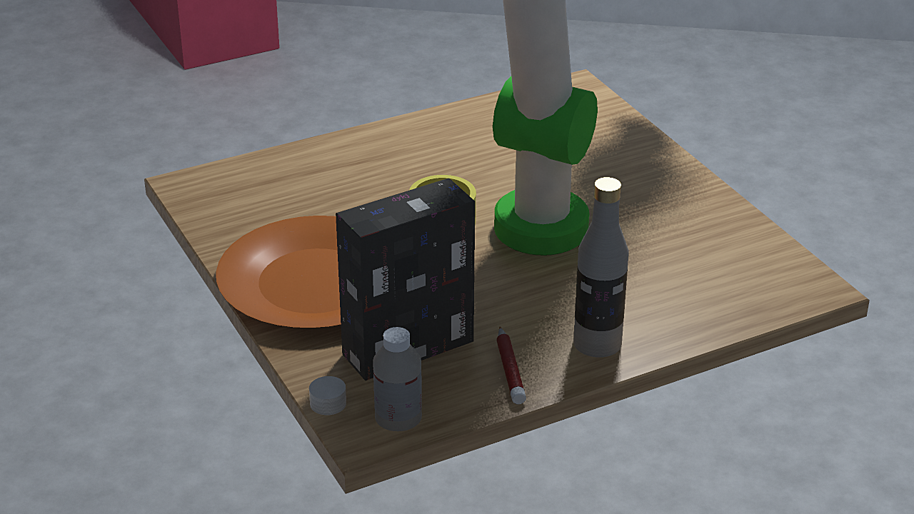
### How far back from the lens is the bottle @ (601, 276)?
1.92 meters

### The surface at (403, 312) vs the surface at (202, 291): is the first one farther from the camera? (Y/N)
N

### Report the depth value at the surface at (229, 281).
2.09 meters

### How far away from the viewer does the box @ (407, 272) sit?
1.90 meters

